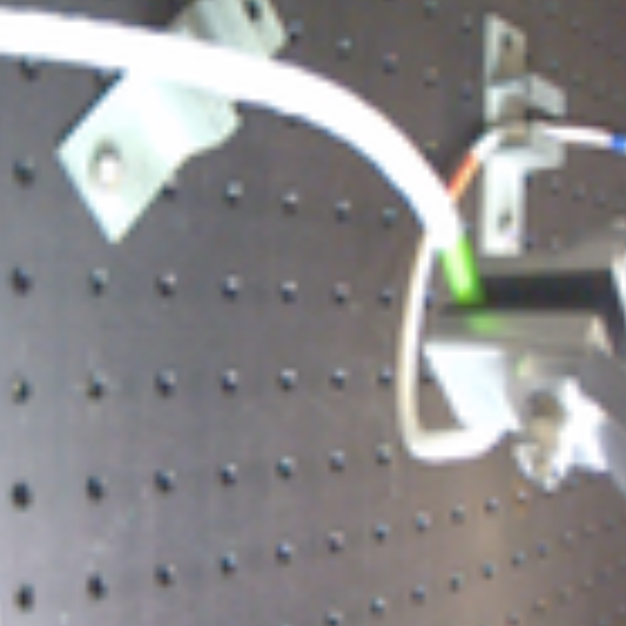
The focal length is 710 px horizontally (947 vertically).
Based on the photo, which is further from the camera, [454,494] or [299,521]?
[454,494]

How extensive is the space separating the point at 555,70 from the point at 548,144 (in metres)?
0.07

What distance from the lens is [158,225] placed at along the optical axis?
0.769 feet

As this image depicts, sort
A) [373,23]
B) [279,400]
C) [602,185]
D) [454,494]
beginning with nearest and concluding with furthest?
[279,400] < [373,23] < [454,494] < [602,185]

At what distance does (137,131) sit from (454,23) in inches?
6.67

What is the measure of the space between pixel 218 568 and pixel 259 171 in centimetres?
11.0

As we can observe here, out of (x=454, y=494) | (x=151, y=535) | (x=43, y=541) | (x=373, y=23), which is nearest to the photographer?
(x=43, y=541)

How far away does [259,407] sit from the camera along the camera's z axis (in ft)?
0.85

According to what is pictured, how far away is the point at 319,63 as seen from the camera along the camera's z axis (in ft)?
0.90

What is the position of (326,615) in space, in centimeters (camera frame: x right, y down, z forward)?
(0.6, 9.4, 28.1)

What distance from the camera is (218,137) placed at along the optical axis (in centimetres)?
21.8

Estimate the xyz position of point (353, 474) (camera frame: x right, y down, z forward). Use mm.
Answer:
(17, 50, 288)

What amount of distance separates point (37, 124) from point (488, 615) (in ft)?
0.90

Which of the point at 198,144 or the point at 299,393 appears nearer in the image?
the point at 198,144

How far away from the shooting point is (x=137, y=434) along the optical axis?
0.756ft

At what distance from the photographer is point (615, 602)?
43.0 centimetres

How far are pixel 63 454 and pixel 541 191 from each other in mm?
265

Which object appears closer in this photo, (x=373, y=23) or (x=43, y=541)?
(x=43, y=541)

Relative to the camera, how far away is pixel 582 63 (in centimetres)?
39.4

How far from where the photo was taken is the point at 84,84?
217 millimetres

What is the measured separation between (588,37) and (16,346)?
1.150ft

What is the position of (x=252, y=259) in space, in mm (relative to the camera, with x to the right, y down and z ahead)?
(-22, -15, 257)

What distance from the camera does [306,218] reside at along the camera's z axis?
10.71 inches
